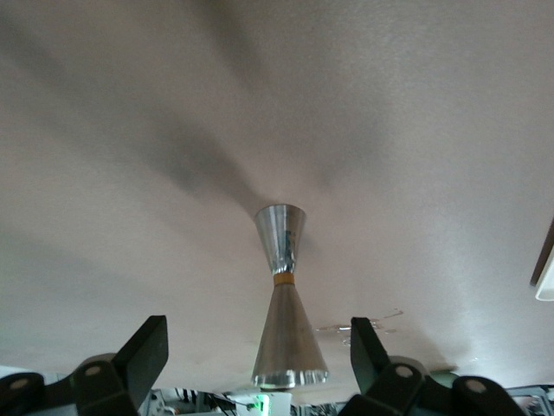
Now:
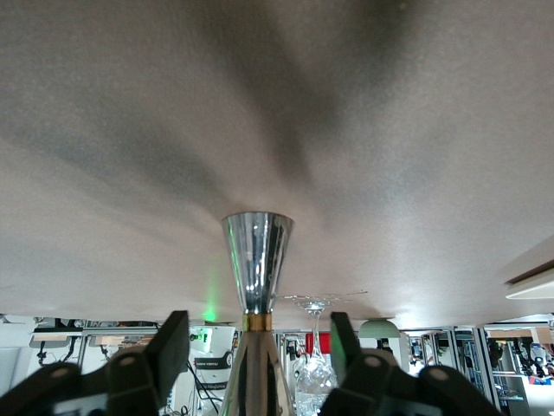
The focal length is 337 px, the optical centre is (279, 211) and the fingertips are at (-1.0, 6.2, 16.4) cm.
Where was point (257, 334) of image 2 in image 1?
[279, 288]
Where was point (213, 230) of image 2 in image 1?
[249, 231]
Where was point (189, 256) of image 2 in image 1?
[234, 268]
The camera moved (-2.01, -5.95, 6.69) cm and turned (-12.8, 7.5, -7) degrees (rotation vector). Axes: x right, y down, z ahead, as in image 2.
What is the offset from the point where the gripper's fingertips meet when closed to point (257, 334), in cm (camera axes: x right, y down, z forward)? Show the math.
In image 1: (279, 288)
Lens distortion: small
Without the rotation = (279, 288) rotated by (12.8, -7.5, 7) degrees = (230, 209)
Shift in y = 209 - 334 = -125 px
Pixels from centre = 209 - 211 = -2 px
Depth = (focal length * move down - pixels from centre * move ahead) / shift = (337 * (-5.95) - (-2) * 6.69) / (-125) = (-2005.15 - (-13.38)) / (-125) = -1991.77 / (-125) = 15.9 cm
Right of the camera = (x - centre x) * depth / focal length = (257 - 279) * 15.9 / 337 = -1.0 cm
Down from the camera = (y - centre y) * depth / focal length = (334 - 211) * 15.9 / 337 = 5.8 cm
Offset = (right, down, depth) - fingertips = (-1.0, 5.8, 15.9) - (-1.0, 6.2, 16.4) = (0.0, -0.4, -0.5) cm
Between the fingers? yes
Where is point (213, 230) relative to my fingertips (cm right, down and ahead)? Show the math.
In image 1: (249, 231)
Lens distortion: small
Without the rotation = (249, 231) rotated by (12.8, -7.5, 7) degrees = (205, 148)
Shift in y = 148 - 230 = -82 px
Pixels from centre = 148 - 211 = -63 px
Depth = (focal length * move down - pixels from centre * move ahead) / shift = (337 * (-5.95) - (-63) * 6.69) / (-82) = (-2005.15 - (-421.47)) / (-82) = -1583.68 / (-82) = 19.3 cm
Right of the camera = (x - centre x) * depth / focal length = (213 - 279) * 19.3 / 337 = -3.8 cm
Down from the camera = (y - centre y) * depth / focal length = (230 - 211) * 19.3 / 337 = 1.1 cm
Offset = (right, down, depth) - fingertips = (-3.8, 1.1, 19.3) - (-1.0, 6.2, 16.4) = (-2.8, -5.1, 2.9) cm
Between the fingers? no
